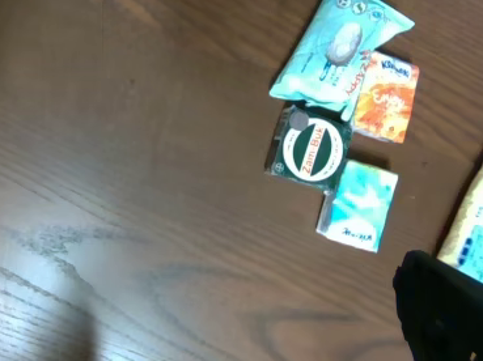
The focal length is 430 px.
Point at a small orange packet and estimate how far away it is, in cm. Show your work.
Position in the image: (389, 85)
Edges: (376, 138), (397, 58)
Size in the image = sqrt((397 - 376)^2 + (138 - 58)^2) = 83 px
Real size ≈ 7.5 cm
Distance from the camera = focal length * real size / size in the image = 430 * 7.5 / 83 = 38.9 cm
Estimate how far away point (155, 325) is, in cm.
38.7
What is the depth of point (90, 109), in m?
0.380
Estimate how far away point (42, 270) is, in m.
0.375
